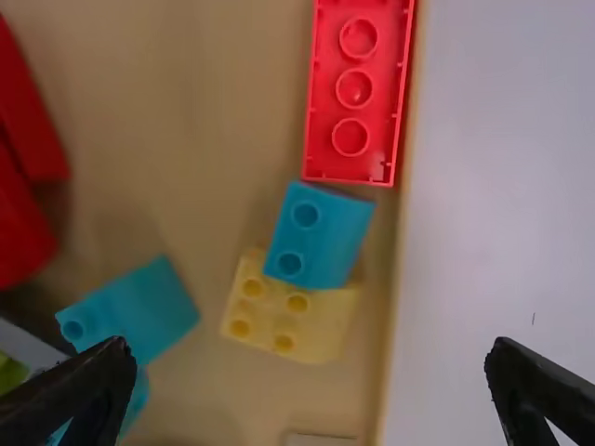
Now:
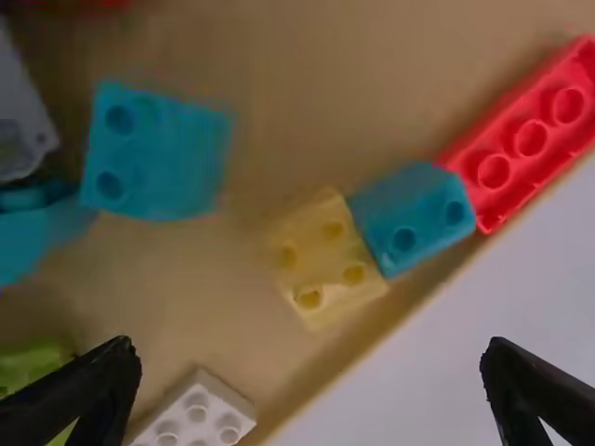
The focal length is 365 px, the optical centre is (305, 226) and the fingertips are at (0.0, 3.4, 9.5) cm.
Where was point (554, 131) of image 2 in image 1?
[370, 63]
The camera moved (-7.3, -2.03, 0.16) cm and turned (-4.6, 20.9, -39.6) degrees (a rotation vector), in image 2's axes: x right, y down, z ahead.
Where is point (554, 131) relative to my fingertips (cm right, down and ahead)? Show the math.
Match in image 1: (370, 63)
Lens distortion: small
Corrected for the turn = (370, 63) rotated by (4.6, -20.9, 39.6) degrees = (344, 73)
Shift in x = 344 - 554 = -210 px
Pixels from centre = 344 - 305 = 39 px
Depth = (focal length × move right - pixels from centre × move ahead) / shift = (365 × (-7.3) - 39 × 0.16) / (-210) = (-2664.5 - 6.24) / (-210) = -2670.74 / (-210) = 12.7 cm
Right of the camera ≈ 8.8 cm
Down from the camera ≈ -3.4 cm
From the fingertips = (right, down, depth) - fingertips = (8.8, -3.4, 12.7) - (0.0, 3.4, 9.5) = (8.8, -6.8, 3.2) cm
Would the fingertips close on that exact spot? no
